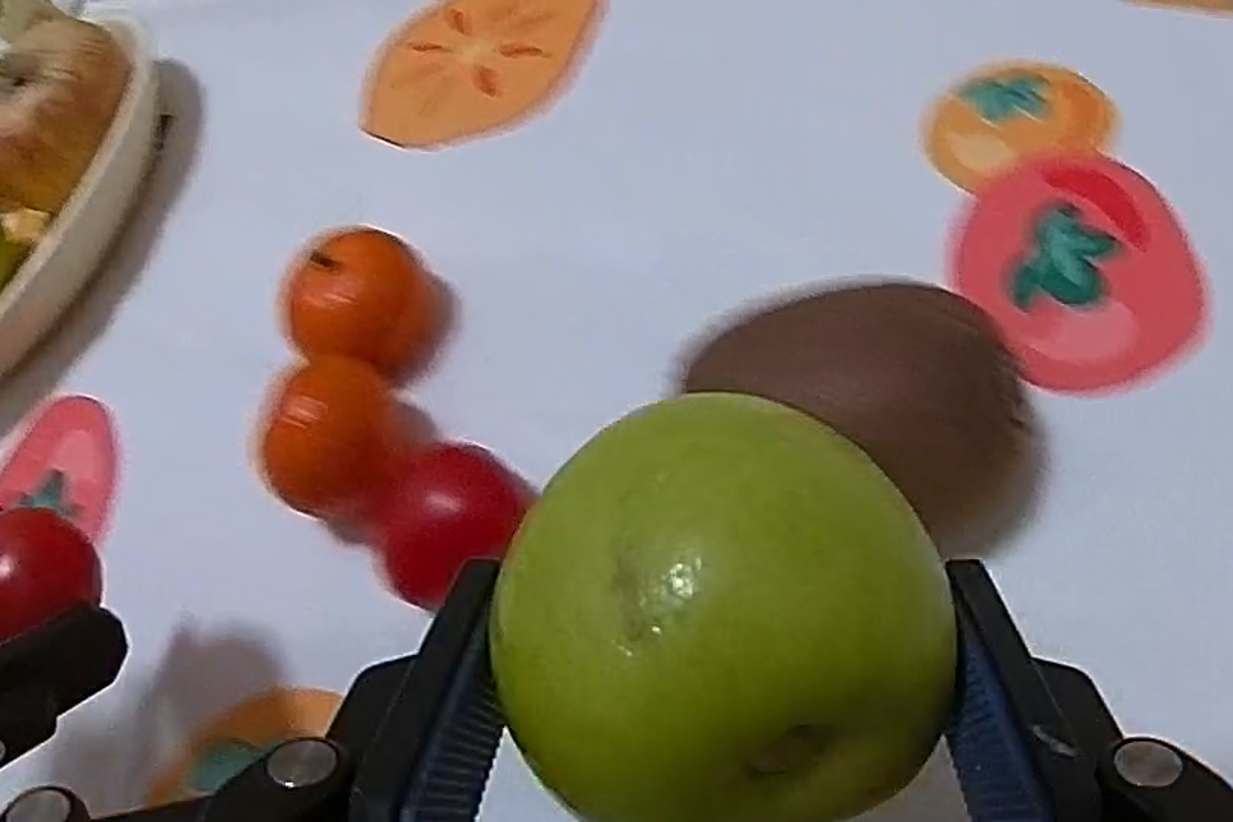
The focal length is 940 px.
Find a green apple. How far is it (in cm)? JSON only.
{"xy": [725, 625], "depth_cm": 8.3}
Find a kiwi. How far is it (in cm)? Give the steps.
Pixel: (902, 365)
Edge pixels: (763, 307), (1028, 469)
Apparent span = √((1028 - 763)² + (469 - 307)²) = 311 px
Real span ≈ 5.6 cm
Distance from the camera = focal length × real span / apparent span = 940 × 5.6 / 311 = 16.9 cm
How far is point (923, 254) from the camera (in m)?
0.21
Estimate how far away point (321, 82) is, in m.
0.30
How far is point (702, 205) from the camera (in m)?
0.23
